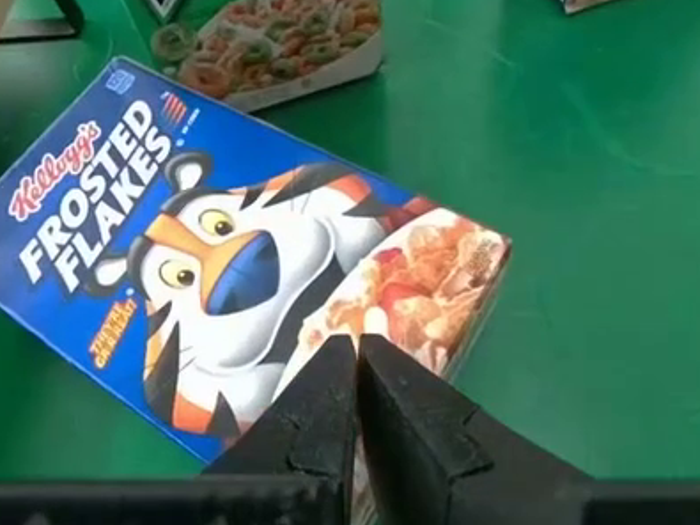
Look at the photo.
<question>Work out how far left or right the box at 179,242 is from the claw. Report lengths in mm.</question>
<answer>left by 37</answer>
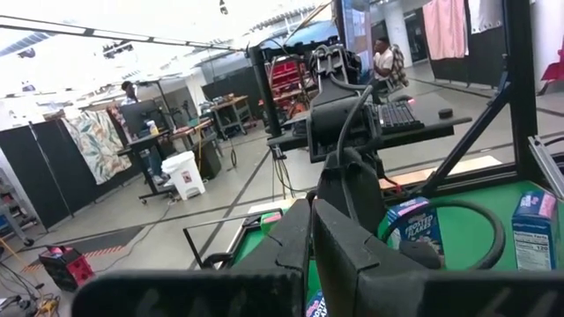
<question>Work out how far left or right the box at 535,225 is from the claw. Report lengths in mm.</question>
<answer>right by 318</answer>
